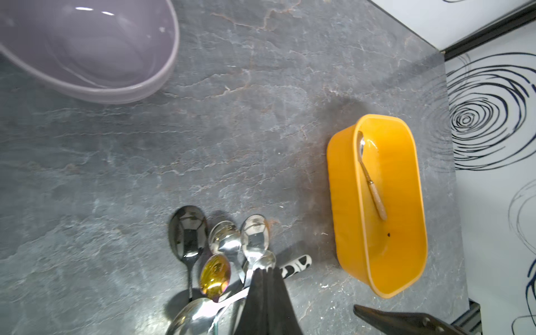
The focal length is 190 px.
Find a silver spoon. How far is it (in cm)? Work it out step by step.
Position in the image: (224, 237)
Opposite edges: (213, 253), (239, 251)
Size in pixels = sqrt((239 - 213)^2 + (253 - 251)^2) = 26 px
Physical size: about 3.1 cm
Depth = focal length * physical size / size in pixels = 190 * 3.1 / 26 = 22.7 cm
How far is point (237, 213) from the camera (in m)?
0.236
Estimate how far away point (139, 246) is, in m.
0.187
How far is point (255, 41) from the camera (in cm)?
27.1
